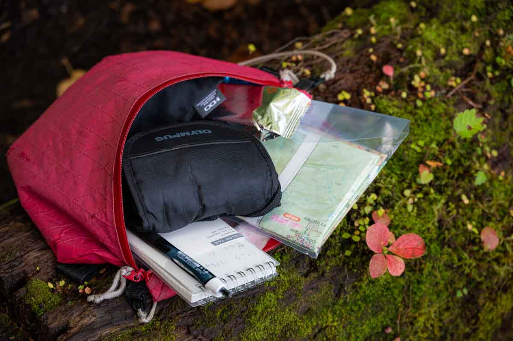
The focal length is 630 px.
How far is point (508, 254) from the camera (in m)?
0.673
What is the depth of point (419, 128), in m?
0.681
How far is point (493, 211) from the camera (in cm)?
67.8
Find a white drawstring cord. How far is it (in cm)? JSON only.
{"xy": [294, 53], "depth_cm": 73.2}
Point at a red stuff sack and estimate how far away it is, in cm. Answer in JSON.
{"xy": [95, 149], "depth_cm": 55.9}
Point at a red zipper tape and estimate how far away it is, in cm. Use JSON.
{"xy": [119, 157], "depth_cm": 53.2}
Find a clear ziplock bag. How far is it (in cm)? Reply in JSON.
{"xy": [326, 171], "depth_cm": 59.7}
